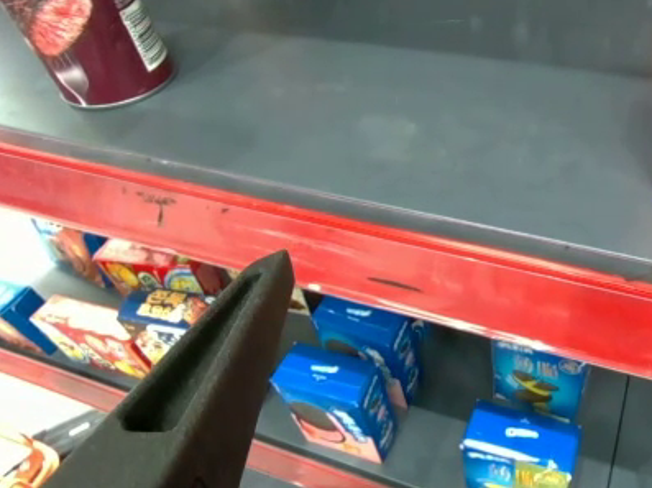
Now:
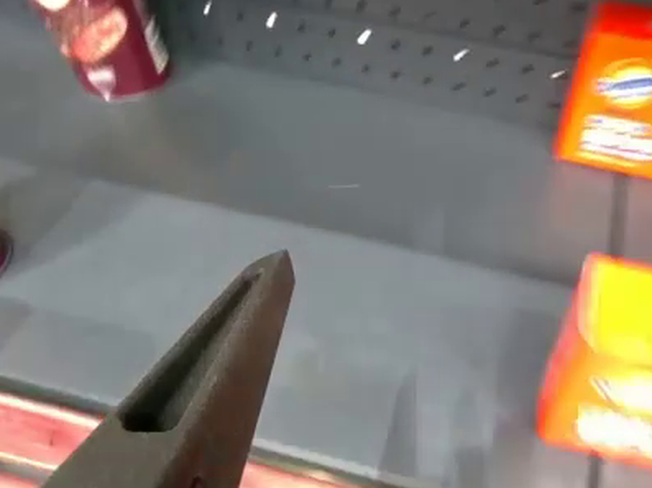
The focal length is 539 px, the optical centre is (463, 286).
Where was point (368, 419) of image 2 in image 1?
[468, 179]
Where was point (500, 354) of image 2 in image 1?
[615, 129]
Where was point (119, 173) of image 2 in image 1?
[232, 17]
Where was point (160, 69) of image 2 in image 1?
out of view
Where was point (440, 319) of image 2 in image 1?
[547, 105]
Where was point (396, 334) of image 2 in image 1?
[499, 116]
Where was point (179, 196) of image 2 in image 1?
[285, 29]
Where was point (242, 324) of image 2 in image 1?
on the gripper
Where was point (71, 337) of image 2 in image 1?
[181, 124]
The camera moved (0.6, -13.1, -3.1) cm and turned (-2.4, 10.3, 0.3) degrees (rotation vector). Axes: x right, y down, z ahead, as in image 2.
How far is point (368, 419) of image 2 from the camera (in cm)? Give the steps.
Match in image 1: (468, 179)
Lens distortion: small
Without the rotation = (468, 179) rotated by (2.4, -10.3, -0.3) degrees = (369, 154)
Parallax in y = 154 - 419 = -265 px
Pixels from centre = 154 - 286 = -132 px
Depth = (focal length * move down - pixels from centre * move ahead) / parallax = (539 * (-13.1) - (-132) * (-3.1)) / (-265) = (-7060.9 - 409.2) / (-265) = -7470.1 / (-265) = 28.2 cm
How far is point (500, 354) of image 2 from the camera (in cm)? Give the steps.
Match in image 1: (615, 129)
Lens distortion: small
Without the rotation = (615, 129) rotated by (2.4, -10.3, -0.3) degrees = (515, 109)
Parallax in y = 109 - 354 = -245 px
Pixels from centre = 109 - 286 = -177 px
Depth = (focal length * move down - pixels from centre * move ahead) / parallax = (539 * (-13.1) - (-177) * (-3.1)) / (-245) = (-7060.9 - 548.7) / (-245) = -7609.6 / (-245) = 31.1 cm
